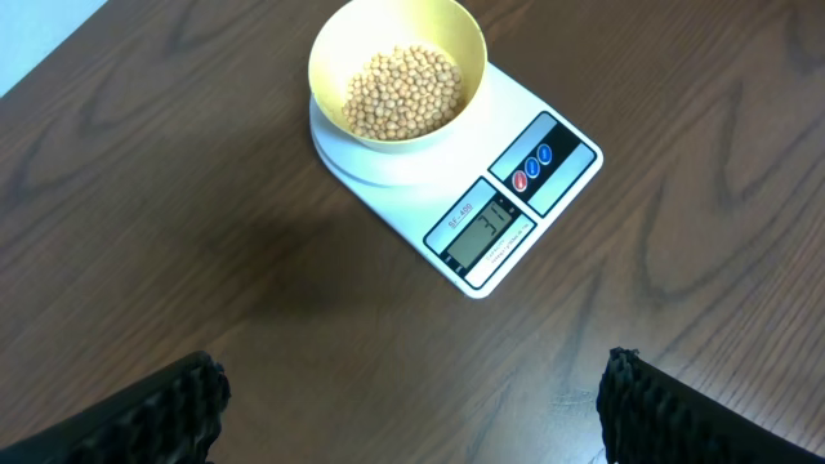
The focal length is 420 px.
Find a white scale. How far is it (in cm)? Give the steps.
Position in the image: (471, 195)
Opposite edges: (382, 217), (507, 76)
Size in the image = √((507 − 382)² + (217 − 76)²) = 188 px
Actual size ≈ 15.0 cm
Distance = focal length × actual size ÷ size in the image = 420 × 15.0 ÷ 188 = 33.5 cm
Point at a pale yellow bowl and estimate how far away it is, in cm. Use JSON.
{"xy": [377, 25], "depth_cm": 30.9}
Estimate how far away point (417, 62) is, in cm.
31.9
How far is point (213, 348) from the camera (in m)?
0.32
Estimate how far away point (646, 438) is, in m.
0.08
